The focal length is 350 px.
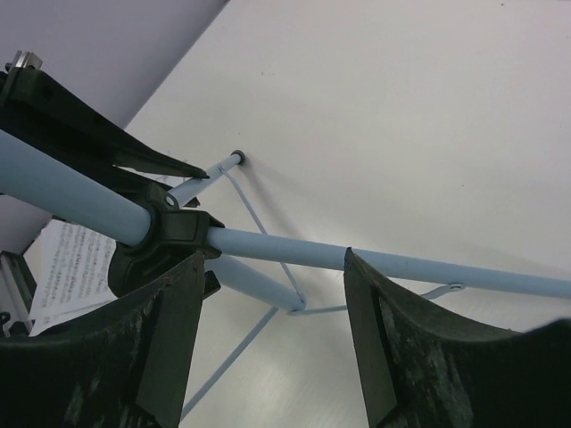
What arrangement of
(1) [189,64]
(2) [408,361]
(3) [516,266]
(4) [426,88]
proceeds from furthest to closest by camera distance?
(1) [189,64]
(4) [426,88]
(3) [516,266]
(2) [408,361]

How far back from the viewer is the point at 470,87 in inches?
15.19

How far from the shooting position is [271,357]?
0.36 meters

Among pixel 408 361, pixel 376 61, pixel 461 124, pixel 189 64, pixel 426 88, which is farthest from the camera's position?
pixel 189 64

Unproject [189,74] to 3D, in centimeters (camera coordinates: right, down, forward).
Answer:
(-18.4, -26.5, 65.3)

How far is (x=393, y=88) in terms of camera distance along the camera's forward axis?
432mm

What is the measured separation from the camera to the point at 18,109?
0.19 metres

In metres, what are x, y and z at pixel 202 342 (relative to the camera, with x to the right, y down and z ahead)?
(-0.099, 0.147, 0.404)

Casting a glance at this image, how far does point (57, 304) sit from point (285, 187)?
413mm

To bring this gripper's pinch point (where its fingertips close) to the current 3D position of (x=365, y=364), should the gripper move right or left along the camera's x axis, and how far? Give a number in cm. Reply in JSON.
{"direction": "right", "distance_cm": 3.1}

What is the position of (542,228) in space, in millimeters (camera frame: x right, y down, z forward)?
(221, 11, 301)

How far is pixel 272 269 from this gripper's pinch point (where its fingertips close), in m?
0.26

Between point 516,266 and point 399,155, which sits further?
point 399,155

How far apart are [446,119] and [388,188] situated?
100 millimetres

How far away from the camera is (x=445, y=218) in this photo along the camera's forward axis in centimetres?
34.1

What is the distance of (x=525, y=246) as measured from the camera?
11.84 inches

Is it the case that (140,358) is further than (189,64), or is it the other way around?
(189,64)

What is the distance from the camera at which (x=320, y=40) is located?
0.53 metres

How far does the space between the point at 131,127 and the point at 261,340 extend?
1.651 feet

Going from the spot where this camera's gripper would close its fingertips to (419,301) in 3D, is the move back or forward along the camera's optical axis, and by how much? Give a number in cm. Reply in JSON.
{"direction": "back", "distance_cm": 5.6}

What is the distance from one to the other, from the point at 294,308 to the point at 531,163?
0.26 m

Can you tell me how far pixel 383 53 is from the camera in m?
0.46

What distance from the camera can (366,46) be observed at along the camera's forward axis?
48.2 centimetres

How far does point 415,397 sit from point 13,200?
0.80 meters

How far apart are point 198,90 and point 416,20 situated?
0.37 meters

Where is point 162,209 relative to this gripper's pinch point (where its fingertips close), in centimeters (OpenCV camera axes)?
(-5.7, -2.3, 2.7)

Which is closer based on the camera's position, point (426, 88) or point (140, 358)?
point (140, 358)
